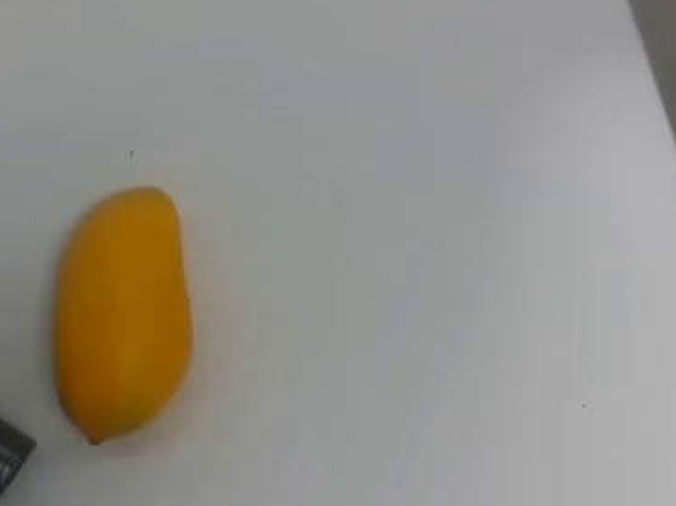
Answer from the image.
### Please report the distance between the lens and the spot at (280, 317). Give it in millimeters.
553 millimeters

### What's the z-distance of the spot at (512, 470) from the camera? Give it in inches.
20.5 inches

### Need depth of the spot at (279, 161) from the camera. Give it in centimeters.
58.6 centimeters

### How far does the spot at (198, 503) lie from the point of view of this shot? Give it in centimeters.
52.1 centimeters

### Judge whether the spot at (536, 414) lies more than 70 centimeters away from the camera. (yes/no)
no

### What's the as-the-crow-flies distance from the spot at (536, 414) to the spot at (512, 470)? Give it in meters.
0.029 meters

